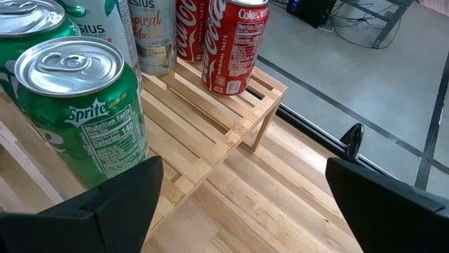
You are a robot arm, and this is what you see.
Prompt: For the gripper to line up with the silver-topped beverage can near x=153, y=13, what vertical move in the gripper frame is needed? Round it.
Response: 8 cm up.

Prompt: TCP to the red-and-silver can near x=187, y=14, side/vertical/depth components? Round it.
Response: 6 cm to the left, 9 cm up, 21 cm forward.

Prompt: need to line the fingers up with the silver-topped beverage can near x=153, y=13, which way, left or right?
Response: Left.

Prompt: Horizontal and vertical move so the jaws point at the white-and-red can near x=236, y=24? Round it.
Response: 0 cm to the left, 7 cm up.

Prompt: What's the remaining forward stroke to the white-and-red can near x=236, y=24? Round it.
Response: 15 cm.

Prompt: Could you estimate how far the green can near x=80, y=102 is from the fingertips of the gripper? Round it.
Response: 10 cm.

